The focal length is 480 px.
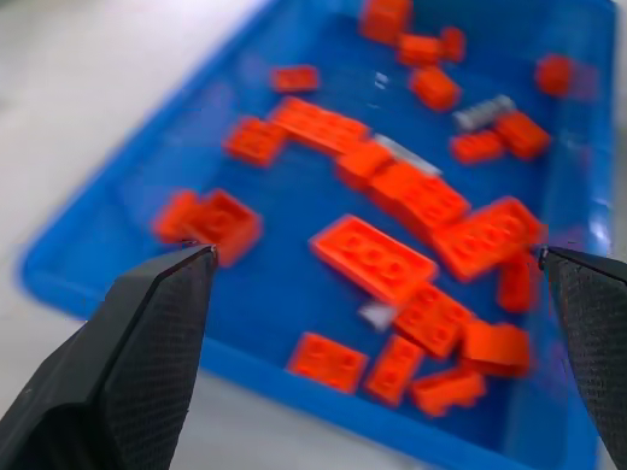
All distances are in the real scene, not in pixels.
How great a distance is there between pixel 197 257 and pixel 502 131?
27.0 centimetres

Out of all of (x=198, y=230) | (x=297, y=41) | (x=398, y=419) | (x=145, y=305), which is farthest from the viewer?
(x=297, y=41)

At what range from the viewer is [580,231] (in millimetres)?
215

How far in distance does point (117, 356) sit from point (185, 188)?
22.3cm

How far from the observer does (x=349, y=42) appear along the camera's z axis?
37.4 centimetres

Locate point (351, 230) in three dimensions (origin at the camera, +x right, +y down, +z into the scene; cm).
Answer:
(2.1, -0.2, 25.8)

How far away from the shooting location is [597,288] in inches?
3.04

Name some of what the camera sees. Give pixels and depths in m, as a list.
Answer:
- battery [484,112]: 0.312 m

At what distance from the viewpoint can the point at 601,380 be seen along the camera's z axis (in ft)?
0.25

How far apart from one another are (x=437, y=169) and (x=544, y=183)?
68mm

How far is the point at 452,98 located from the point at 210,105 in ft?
0.54

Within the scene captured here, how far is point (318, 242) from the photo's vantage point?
0.827ft

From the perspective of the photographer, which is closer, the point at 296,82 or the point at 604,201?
the point at 604,201

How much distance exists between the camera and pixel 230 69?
0.29 m

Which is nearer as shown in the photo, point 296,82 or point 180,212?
point 180,212

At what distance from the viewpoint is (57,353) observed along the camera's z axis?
0.215 ft

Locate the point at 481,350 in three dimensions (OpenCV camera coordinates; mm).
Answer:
(78, 53, 216)

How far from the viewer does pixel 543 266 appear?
9.9 cm
